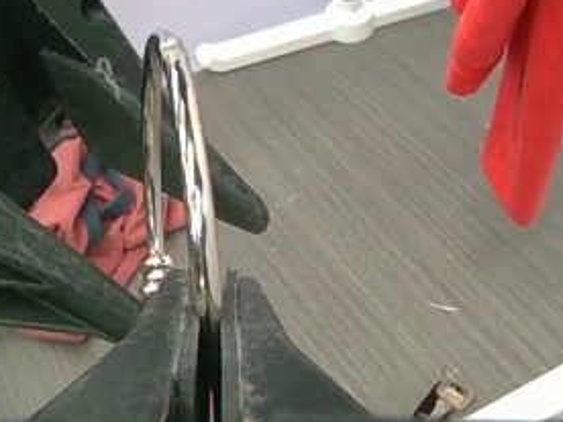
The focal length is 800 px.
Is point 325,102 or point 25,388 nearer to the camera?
point 25,388

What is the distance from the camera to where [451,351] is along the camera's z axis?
64.6cm

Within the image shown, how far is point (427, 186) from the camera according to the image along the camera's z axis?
0.77 metres

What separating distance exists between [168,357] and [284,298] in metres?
0.60

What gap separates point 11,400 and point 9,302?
45.5 centimetres

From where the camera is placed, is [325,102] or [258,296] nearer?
[258,296]

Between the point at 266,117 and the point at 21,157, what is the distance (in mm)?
627

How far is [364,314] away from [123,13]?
465mm

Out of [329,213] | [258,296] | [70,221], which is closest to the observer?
[258,296]

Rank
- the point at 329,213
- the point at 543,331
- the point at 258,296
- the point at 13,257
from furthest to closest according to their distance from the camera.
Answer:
the point at 329,213 > the point at 543,331 > the point at 13,257 > the point at 258,296

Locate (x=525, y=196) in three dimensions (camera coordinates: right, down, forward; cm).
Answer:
(16.4, -1.0, 55.3)

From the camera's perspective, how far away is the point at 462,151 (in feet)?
2.61

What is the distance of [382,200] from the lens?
0.76m

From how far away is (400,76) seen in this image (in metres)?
0.89

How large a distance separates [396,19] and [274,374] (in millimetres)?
901

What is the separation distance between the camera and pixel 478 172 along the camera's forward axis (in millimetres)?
777

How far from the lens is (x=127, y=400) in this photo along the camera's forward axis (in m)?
0.09

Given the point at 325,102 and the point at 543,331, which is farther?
the point at 325,102

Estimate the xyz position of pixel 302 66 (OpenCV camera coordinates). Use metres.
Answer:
(0.023, -0.166, 0.918)

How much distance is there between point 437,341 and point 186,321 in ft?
1.84

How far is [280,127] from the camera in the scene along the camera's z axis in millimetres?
850

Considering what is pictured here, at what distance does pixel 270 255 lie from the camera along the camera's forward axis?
732 millimetres

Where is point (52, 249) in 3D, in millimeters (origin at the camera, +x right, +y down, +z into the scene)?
(-60, 10, 205)
